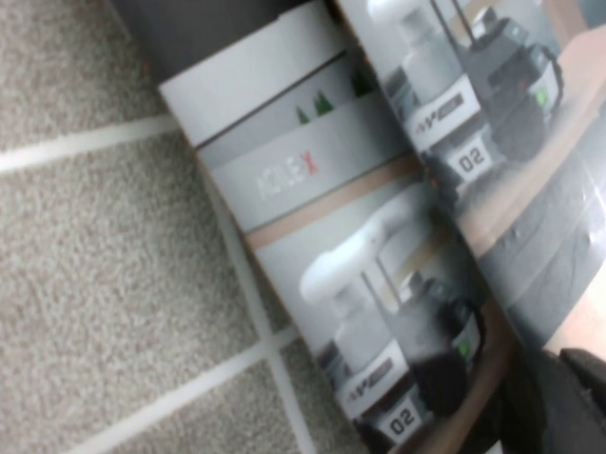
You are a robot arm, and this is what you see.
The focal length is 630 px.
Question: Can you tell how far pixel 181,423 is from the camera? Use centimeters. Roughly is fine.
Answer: 8cm

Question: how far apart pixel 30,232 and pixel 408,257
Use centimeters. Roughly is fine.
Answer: 5cm

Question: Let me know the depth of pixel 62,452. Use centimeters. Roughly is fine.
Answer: 7cm

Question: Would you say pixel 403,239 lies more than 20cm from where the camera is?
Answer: no

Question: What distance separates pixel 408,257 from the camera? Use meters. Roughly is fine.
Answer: 0.09m

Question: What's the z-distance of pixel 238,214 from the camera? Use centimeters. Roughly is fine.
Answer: 8cm

